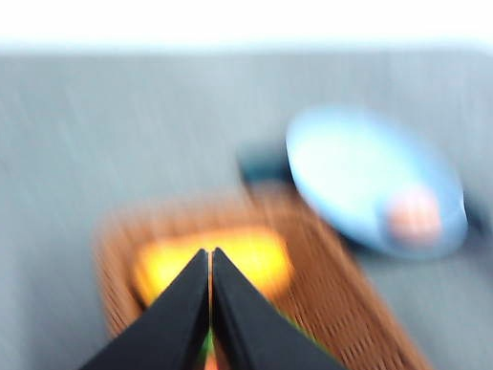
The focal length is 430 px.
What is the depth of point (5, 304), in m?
0.345
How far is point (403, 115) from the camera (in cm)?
69.8
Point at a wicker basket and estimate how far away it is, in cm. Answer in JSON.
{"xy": [330, 298], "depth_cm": 35.4}
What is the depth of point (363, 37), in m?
0.933
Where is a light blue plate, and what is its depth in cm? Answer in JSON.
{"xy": [351, 160], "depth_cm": 56.3}
